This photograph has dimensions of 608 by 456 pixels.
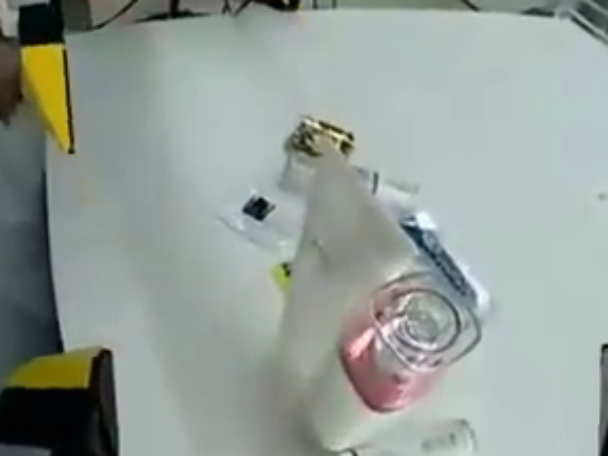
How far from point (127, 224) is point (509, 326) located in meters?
0.331

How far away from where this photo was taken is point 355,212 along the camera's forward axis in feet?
0.549

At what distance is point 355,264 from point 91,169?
30.9 centimetres

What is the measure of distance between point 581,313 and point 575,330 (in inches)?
0.92

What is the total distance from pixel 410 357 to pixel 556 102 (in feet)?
2.040

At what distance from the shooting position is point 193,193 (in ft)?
1.273

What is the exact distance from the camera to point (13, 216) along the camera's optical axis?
12.87 inches

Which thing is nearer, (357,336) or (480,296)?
(357,336)

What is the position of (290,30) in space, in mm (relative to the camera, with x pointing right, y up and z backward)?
(-24, 282, -598)

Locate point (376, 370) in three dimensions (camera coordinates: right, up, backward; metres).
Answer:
(0.028, -0.059, -0.175)

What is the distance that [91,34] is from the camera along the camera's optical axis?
1.708 feet

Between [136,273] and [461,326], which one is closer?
[461,326]

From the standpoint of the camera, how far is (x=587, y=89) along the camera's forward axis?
664 mm

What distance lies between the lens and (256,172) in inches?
16.37

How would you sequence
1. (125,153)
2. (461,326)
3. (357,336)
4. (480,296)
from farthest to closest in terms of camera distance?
(125,153) > (480,296) > (357,336) > (461,326)

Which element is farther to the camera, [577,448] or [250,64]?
[250,64]

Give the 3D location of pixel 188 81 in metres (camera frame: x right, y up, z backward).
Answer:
(-0.137, 0.165, -0.486)

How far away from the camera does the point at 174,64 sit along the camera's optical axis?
50.2cm

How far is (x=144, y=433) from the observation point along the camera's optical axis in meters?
0.257

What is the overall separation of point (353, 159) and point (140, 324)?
26.3 centimetres

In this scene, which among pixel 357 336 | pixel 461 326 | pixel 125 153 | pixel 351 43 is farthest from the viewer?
pixel 351 43

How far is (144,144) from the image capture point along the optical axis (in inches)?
16.30

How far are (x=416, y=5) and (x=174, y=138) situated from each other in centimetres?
260.3
